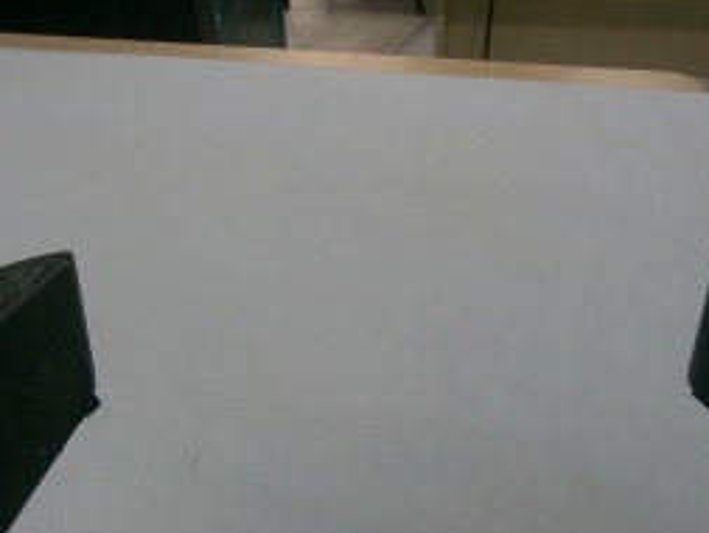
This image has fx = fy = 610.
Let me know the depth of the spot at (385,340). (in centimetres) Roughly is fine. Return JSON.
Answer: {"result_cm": 21}
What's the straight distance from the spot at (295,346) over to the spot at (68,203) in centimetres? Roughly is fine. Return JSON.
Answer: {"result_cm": 16}
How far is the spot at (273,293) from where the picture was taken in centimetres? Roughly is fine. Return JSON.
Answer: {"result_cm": 23}
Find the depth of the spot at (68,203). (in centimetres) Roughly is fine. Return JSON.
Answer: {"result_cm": 30}
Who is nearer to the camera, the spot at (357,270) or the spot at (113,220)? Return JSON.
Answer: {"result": "spot at (357,270)"}
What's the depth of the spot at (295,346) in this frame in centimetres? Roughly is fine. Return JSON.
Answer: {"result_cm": 21}
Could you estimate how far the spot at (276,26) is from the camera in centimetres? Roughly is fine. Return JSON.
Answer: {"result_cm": 123}
